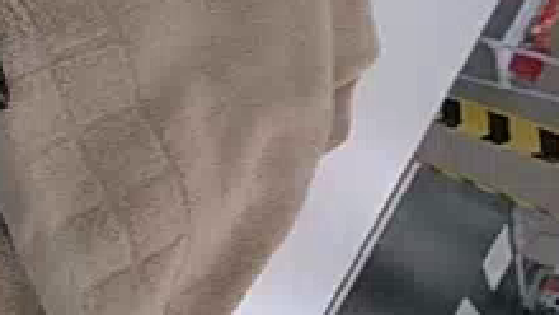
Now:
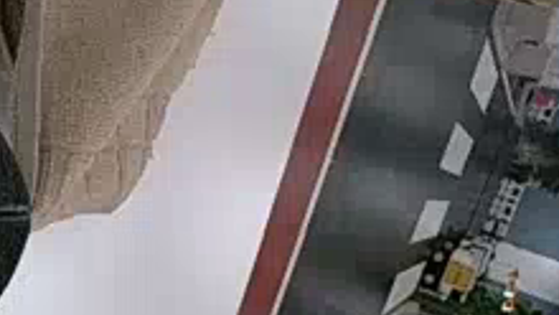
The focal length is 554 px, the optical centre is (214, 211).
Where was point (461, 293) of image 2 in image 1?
out of view
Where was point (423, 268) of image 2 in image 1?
out of view
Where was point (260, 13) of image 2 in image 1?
[269, 281]
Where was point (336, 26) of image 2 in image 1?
hidden
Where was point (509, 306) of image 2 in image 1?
out of view
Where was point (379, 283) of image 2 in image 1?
out of view
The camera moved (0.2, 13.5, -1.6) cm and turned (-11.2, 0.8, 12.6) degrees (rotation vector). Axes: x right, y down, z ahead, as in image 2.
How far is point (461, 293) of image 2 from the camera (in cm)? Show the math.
Same point in image 1: out of view, so can't triangulate
Depth ≈ 831.8 cm
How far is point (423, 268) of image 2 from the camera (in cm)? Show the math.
Same point in image 1: out of view, so can't triangulate
Depth ≈ 819.2 cm
